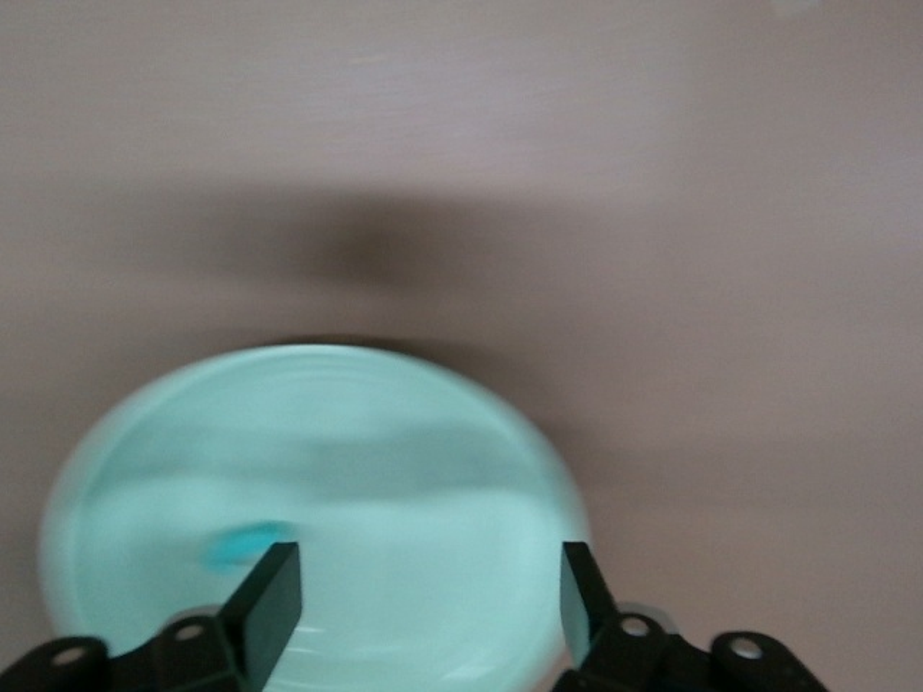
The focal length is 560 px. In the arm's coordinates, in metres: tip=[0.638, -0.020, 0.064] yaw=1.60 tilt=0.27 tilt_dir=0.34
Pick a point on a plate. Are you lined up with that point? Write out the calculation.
Plate: pixel (362, 433)
Going straight down, the gripper lands at: (425, 452)
Offset right in the image ≈ -0.025 m
Offset up in the image ≈ 0.010 m
Image right, in the arm's axes = (cos(yaw), sin(yaw)) = (cos(1.60), sin(1.60)) = (-0.029, 1.000)
Image up, in the arm's axes = (-sin(yaw), cos(yaw)) = (-1.000, -0.029)
Move = offset right × image right + offset up × image up = -0.025 × (-0.029, 1.000) + 0.010 × (-1.000, -0.029) = (-0.009, -0.025) m
Goal = tip + move = (0.638, -0.020) + (-0.009, -0.025) = (0.629, -0.045) m
Length of the move = √((-0.009)² + (-0.025)²) = 0.027 m
Lined up (within 0.02 m)? 0.027 ≥ 0.02, so no
